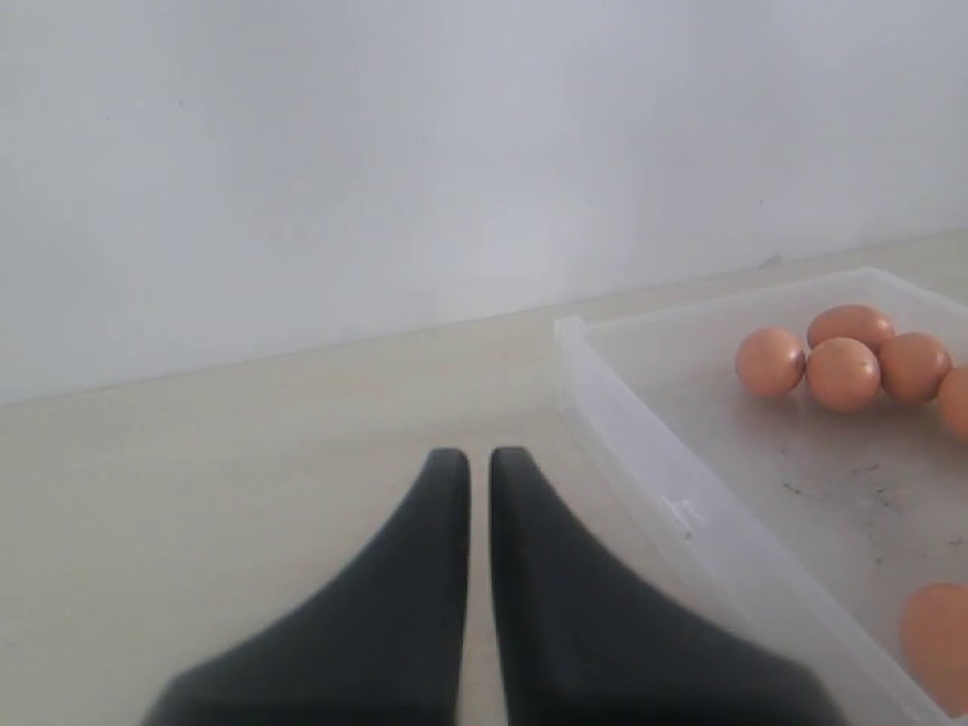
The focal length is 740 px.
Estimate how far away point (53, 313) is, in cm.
60.1
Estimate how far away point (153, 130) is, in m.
0.553
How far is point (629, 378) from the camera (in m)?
0.516
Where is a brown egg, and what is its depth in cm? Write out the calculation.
Pixel: (772, 359)
Endpoints: (769, 328), (769, 397)
Size in the image = 397 − 328 = 69 px
Real size ≈ 4.4 cm
Distance from the camera = focal length × real size ÷ size in the image = 740 × 4.4 ÷ 69 = 47.2 cm
